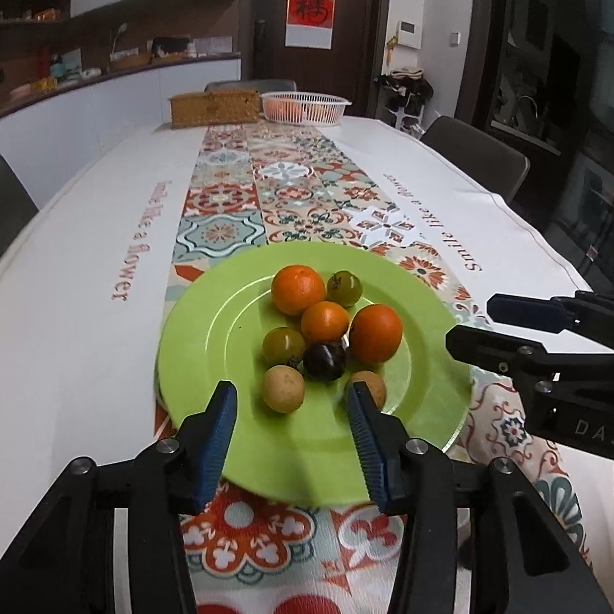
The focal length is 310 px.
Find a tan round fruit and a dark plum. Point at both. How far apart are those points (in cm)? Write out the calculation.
Tan round fruit: at (284, 388), depth ≈ 16.4 cm
Dark plum: at (324, 362), depth ≈ 18.3 cm
Difference across the image ≈ 2.7 cm
Depth difference = 18.3 − 16.4 = 1.9 cm
Straight-line distance = √(difference across the image² + depth difference²) = √(2.7² + 1.9²) = 3.3 cm
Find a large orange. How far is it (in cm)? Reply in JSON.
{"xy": [375, 333], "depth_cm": 17.4}
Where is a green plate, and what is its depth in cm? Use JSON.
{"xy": [245, 441], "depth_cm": 15.8}
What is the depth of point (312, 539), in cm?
13.1
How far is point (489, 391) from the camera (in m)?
0.198
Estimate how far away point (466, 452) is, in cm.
16.5
